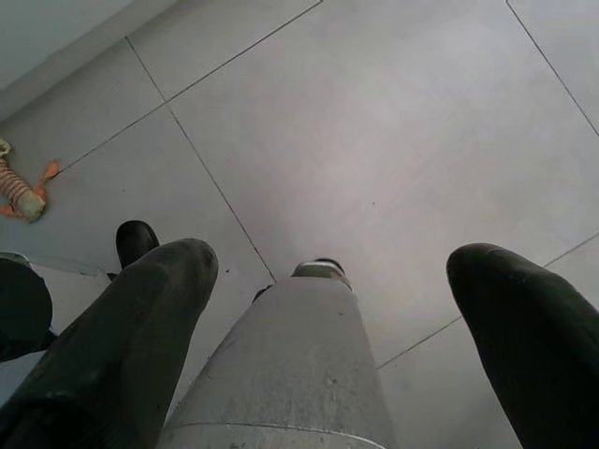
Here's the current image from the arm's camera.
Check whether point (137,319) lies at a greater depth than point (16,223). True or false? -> False.
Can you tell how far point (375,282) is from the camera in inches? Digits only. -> 24.2
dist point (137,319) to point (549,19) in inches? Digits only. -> 30.1
